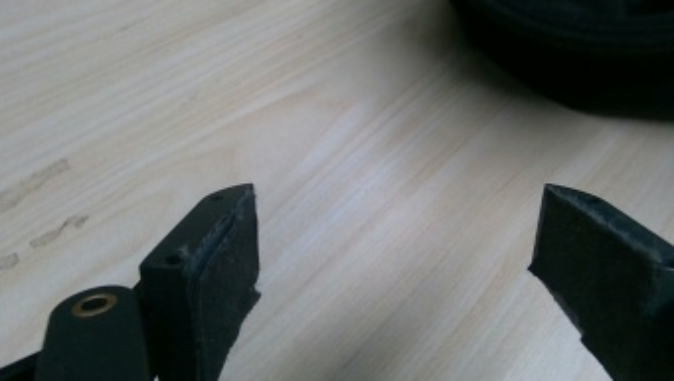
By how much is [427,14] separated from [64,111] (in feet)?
0.60

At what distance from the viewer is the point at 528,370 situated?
0.463 ft

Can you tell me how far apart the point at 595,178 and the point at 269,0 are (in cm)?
18.5

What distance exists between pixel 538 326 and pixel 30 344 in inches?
6.57

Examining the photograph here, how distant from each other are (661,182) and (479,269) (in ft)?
0.34

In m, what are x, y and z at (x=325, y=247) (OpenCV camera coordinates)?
(-0.004, 0.021, 0.160)

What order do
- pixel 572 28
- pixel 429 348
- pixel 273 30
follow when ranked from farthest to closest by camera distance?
1. pixel 273 30
2. pixel 572 28
3. pixel 429 348

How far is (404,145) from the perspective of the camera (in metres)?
0.19

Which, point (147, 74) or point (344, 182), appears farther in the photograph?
point (147, 74)

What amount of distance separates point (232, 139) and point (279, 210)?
0.04m

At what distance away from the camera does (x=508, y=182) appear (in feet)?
0.59

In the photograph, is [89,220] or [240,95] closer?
[89,220]

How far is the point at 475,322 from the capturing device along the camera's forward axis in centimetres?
14.8

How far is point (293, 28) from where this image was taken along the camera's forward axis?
22.1cm

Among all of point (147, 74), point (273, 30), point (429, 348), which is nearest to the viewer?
point (429, 348)

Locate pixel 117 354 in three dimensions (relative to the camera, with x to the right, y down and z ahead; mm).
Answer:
(-28, 21, 57)

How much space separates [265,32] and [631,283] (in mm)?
196

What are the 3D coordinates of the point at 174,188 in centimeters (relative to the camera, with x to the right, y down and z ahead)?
(-6.2, -0.1, 16.9)

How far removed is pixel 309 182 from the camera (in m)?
0.17

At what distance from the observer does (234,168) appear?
0.575 feet

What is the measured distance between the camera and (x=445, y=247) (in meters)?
0.16

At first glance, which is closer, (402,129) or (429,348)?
(429,348)

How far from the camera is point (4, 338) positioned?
0.14 meters
